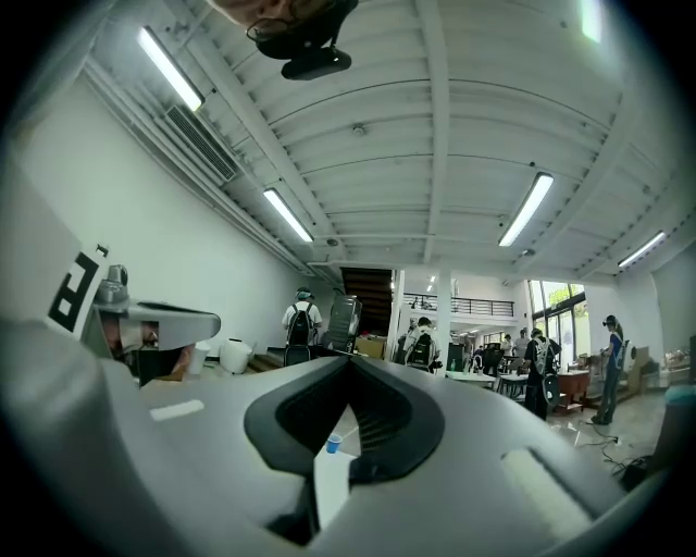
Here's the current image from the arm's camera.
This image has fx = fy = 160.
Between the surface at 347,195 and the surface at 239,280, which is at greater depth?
The surface at 239,280.
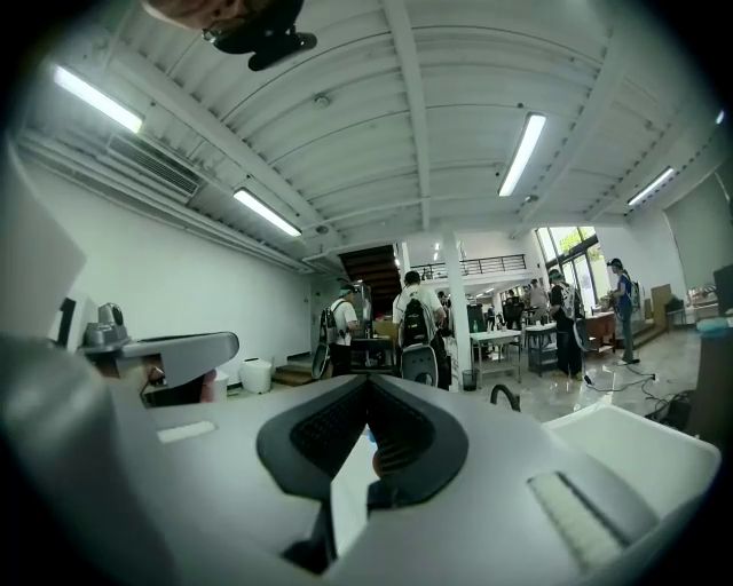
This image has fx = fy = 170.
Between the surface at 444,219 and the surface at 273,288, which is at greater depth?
The surface at 273,288.
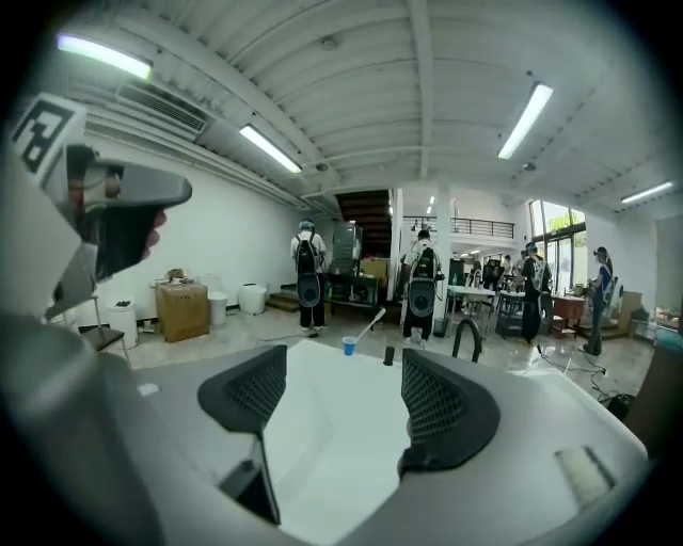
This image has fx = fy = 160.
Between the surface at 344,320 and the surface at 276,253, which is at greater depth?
The surface at 276,253.
